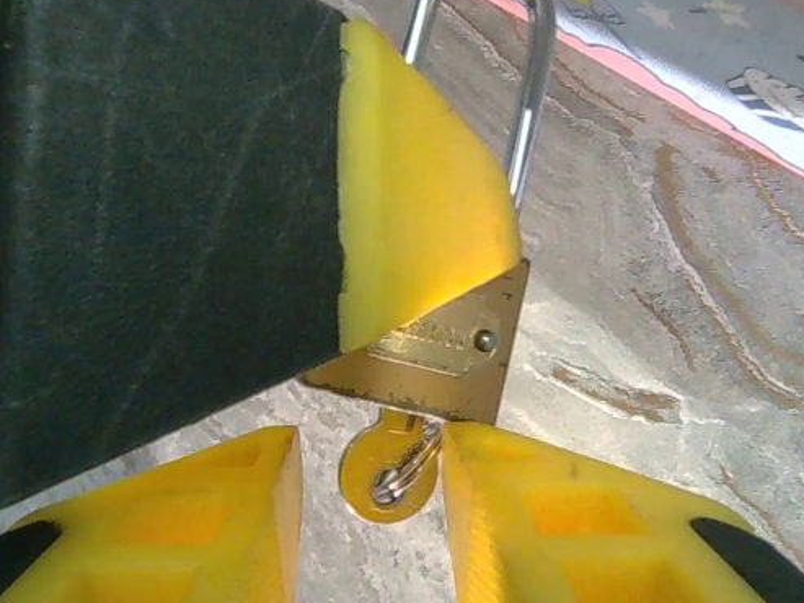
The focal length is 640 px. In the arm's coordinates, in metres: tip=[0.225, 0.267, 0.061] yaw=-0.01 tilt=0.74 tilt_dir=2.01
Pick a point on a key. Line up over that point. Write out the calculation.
Key: at (390, 478)
Spot straight below the gripper: (388, 447)
Gap right in the picture ≈ 0.000 m
Gap up in the picture ≈ -0.005 m
Picture right, in the arm's axes = (cos(yaw), sin(yaw)) = (cos(-0.01), sin(-0.01)) = (1.000, -0.010)
Picture up, in the arm's axes = (-sin(yaw), cos(yaw)) = (0.010, 1.000)
Move = gap right × picture right + gap up × picture up = 0.000 × (1.000, -0.010) + (-0.005) × (0.010, 1.000) = (0.000, -0.005) m
Target = tip + move = (0.225, 0.267) + (0.000, -0.005) = (0.225, 0.262) m
Length of the move = √(0.000² + (-0.005)²) = 0.005 m
Lined up already (within 0.02 m)? 0.005 < 0.02, so yes
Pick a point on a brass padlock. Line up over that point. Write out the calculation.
Brass padlock: at (439, 351)
Spot straight below the gripper: (388, 447)
Gap right in the picture ≈ 0.012 m
Gap up in the picture ≈ 0.014 m
Picture right, in the arm's axes = (cos(yaw), sin(yaw)) = (cos(-0.01), sin(-0.01)) = (1.000, -0.010)
Picture up, in the arm's axes = (-sin(yaw), cos(yaw)) = (0.010, 1.000)
Move = gap right × picture right + gap up × picture up = 0.012 × (1.000, -0.010) + 0.014 × (0.010, 1.000) = (0.012, 0.014) m
Target = tip + move = (0.225, 0.267) + (0.012, 0.014) = (0.237, 0.281) m
Length of the move = √(0.012² + 0.014²) = 0.018 m
Lined up already (within 0.02 m)? 0.018 < 0.02, so yes
